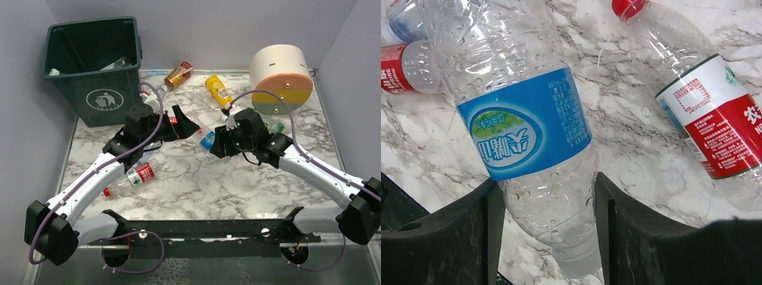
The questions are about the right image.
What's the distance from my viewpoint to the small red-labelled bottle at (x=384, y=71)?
I'd estimate 29.9 cm.
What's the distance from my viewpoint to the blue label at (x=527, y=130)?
I'd estimate 10.8 cm.
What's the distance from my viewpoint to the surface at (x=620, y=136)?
I'd estimate 29.0 cm.
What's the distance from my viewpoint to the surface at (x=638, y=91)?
I'd estimate 28.3 cm.
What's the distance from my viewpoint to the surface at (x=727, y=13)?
I'd estimate 25.7 cm.
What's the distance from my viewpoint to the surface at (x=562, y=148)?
I'd estimate 11.3 cm.
